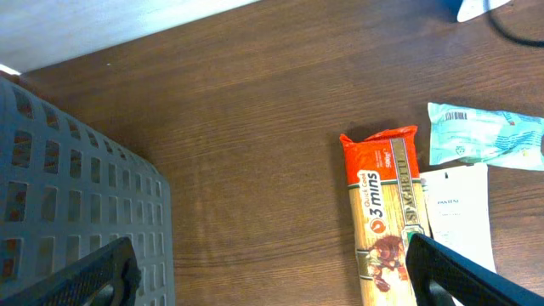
1. Where along the depth axis is the orange spaghetti pack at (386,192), counting from the camera? (in cm) Roughly is fine. Use a full sentence.
The estimated depth of the orange spaghetti pack from the camera is 32 centimetres.
2. Identify whether the orange spaghetti pack is left or right of the gripper in the image. Use a full sentence.
Compared with the jaws, the orange spaghetti pack is off to the right.
3. How deep is the teal packet relative to the fingertips, in the gripper's pointing direction? (in cm) Roughly is fine. Use a full sentence.
The fingertips would come level with the teal packet after a forward move of 22 centimetres.
4. What distance is the grey lattice basket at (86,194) from the robot's fingertips? (in cm) Roughly is fine. Use a full sentence.
The straight-line distance between the gripper tips and the grey lattice basket is 21 centimetres.
5. Which side of the fingers is the teal packet on, and how far over? (in cm) Roughly is fine. Use a full sentence.
Relative to the jaws, the side-to-side position of the teal packet is 26 centimetres to the right.
